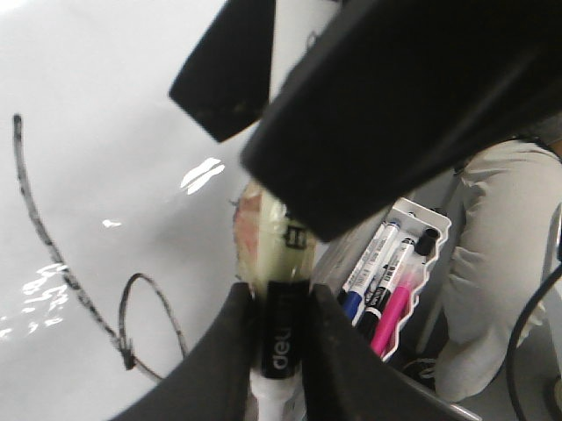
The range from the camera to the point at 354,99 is 66 millimeters.
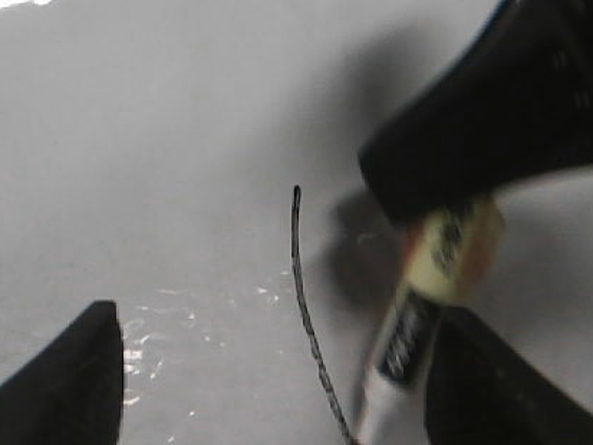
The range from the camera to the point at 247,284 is 220 millimeters.
